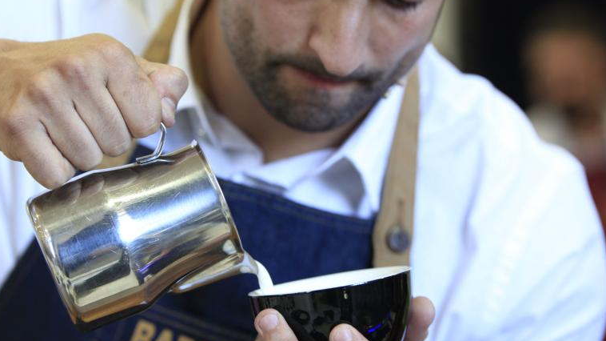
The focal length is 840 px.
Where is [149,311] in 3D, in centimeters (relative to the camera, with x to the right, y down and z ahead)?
(-21, 19, 115)

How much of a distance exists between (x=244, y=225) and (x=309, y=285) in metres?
0.20

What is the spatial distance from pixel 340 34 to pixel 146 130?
31 cm

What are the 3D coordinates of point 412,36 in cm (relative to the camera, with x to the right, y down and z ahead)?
(15, -18, 112)

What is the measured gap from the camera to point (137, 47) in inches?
54.4

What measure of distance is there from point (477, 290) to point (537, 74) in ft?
7.59

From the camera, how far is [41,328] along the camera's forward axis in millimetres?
1187

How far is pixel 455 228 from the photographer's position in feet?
4.22

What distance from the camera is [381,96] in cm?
118

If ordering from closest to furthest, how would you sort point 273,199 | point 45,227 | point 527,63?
1. point 45,227
2. point 273,199
3. point 527,63

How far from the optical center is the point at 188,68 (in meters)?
1.27

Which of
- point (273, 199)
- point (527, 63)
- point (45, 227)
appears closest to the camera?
point (45, 227)

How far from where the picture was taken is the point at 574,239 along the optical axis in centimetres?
130

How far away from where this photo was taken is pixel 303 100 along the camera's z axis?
1118 mm

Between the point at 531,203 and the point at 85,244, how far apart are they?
29.3 inches

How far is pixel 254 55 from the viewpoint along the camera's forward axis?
113cm

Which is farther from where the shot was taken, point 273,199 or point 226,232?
point 273,199

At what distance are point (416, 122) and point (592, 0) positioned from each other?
2683 mm

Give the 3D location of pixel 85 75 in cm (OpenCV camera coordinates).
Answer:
(-21, -9, 79)

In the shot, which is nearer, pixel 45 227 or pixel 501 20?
pixel 45 227

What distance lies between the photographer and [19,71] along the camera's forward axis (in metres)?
0.83

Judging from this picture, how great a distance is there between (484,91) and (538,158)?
14cm

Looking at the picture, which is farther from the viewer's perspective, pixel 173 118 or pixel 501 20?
pixel 501 20
